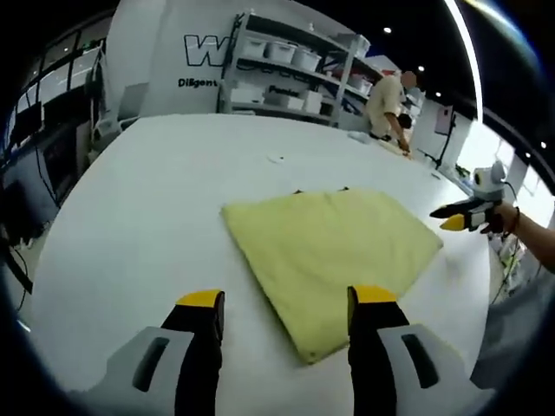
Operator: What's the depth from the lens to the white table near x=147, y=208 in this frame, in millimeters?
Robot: 203mm
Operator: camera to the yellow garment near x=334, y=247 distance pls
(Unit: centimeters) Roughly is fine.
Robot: 22cm
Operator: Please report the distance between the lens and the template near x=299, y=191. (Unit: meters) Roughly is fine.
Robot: 0.32m
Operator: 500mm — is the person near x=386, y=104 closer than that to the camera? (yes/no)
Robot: no
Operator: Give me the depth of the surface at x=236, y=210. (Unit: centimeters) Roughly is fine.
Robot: 24cm
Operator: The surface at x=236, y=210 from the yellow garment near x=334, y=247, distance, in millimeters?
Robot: 135mm
